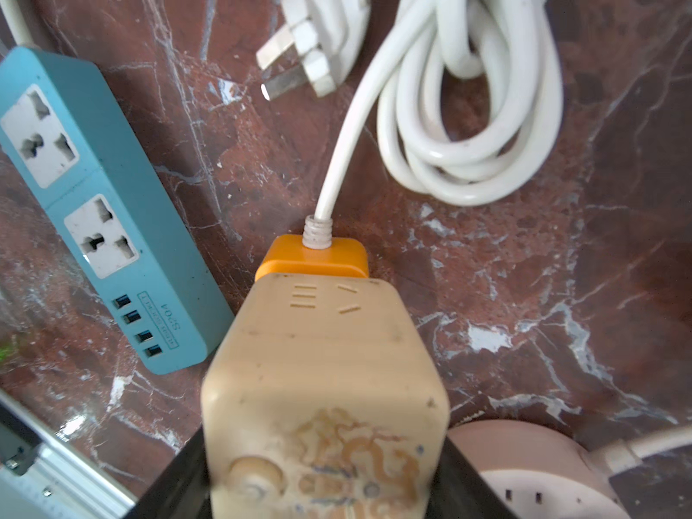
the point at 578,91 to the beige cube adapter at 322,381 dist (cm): 13.8
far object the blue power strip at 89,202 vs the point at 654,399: point at 654,399
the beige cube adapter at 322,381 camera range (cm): 6.0
